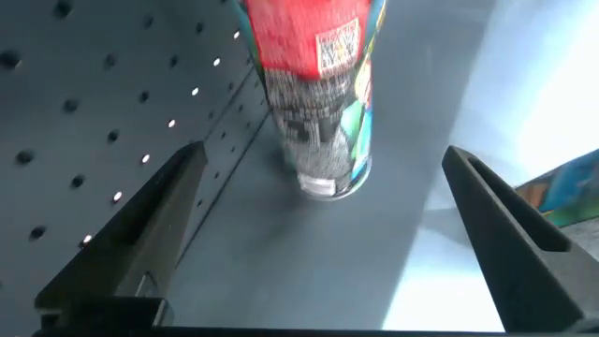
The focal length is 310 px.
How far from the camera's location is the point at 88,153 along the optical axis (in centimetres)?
13.4

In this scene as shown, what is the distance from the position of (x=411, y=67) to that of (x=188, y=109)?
21.4 cm

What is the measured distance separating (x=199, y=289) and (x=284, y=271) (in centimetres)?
6.4

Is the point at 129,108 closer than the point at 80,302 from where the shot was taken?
No

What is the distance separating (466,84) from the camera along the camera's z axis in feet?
0.92

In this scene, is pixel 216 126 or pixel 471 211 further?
pixel 216 126

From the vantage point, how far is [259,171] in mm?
259

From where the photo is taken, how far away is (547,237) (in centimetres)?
8.4

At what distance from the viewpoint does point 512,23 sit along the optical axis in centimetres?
30.5

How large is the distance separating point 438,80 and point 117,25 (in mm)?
259

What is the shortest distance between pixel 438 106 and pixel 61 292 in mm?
283

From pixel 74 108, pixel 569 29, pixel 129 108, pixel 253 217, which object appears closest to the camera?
pixel 74 108

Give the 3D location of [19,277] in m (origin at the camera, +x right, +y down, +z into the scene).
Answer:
(-0.117, 0.044, 0.126)

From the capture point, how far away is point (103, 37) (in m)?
0.12

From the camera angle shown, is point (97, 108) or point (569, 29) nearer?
point (97, 108)

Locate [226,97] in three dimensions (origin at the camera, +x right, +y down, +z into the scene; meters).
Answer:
(-0.051, -0.051, 0.212)

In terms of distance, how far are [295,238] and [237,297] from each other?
59mm

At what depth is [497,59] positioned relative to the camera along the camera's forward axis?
289mm

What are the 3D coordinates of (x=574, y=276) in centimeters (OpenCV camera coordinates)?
(6.5, 2.5, 7.2)

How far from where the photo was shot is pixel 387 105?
0.28 meters

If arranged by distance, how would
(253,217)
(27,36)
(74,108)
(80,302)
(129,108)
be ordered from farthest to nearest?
1. (253,217)
2. (129,108)
3. (74,108)
4. (27,36)
5. (80,302)

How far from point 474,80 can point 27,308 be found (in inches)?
13.75

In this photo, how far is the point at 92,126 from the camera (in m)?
0.13
